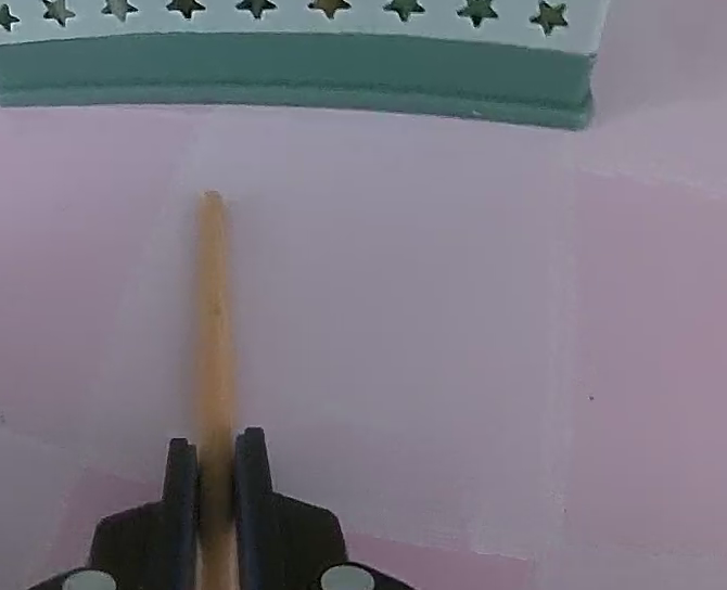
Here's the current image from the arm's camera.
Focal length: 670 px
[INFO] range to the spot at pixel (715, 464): 0.13 meters
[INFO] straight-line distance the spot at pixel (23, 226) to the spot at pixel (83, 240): 0.02 meters
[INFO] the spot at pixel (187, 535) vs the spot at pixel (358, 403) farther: the spot at pixel (358, 403)
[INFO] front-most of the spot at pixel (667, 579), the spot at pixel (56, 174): the spot at pixel (667, 579)
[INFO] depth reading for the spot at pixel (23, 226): 0.16 meters
